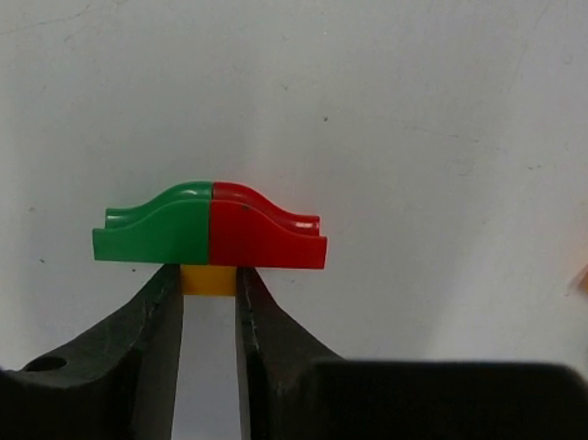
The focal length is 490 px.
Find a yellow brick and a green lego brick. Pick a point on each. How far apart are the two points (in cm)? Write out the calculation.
Yellow brick: pixel (204, 280), depth: about 14.5 cm
Green lego brick: pixel (118, 218), depth: about 14.3 cm
Gap in the image plane: about 3.1 cm
Depth gap = 14.5 - 14.3 = 0.2 cm
Straight-line distance = sqrt(gap in the image plane^2 + depth gap^2) = sqrt(3.1^2 + 0.2^2) = 3.1 cm
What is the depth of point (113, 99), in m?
0.133
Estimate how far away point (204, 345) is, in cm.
16.4
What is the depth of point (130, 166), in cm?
14.1
